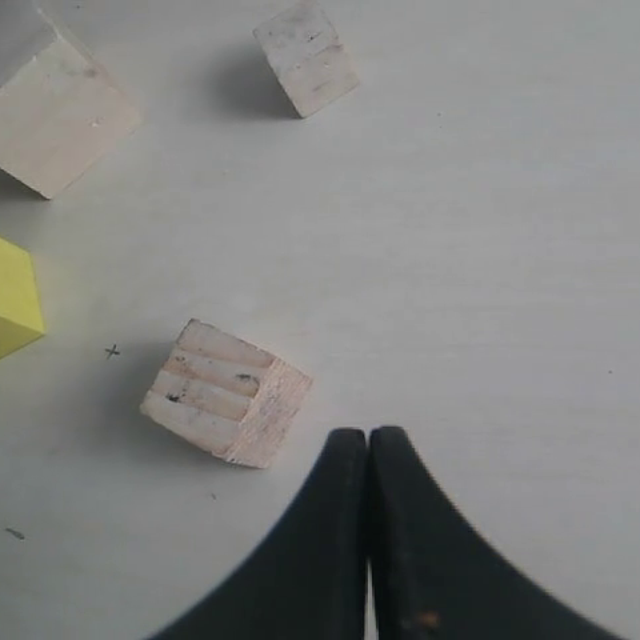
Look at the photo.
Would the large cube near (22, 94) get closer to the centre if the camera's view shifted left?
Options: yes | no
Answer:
yes
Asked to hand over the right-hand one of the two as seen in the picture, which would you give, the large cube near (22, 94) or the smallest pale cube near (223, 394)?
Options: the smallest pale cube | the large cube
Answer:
the smallest pale cube
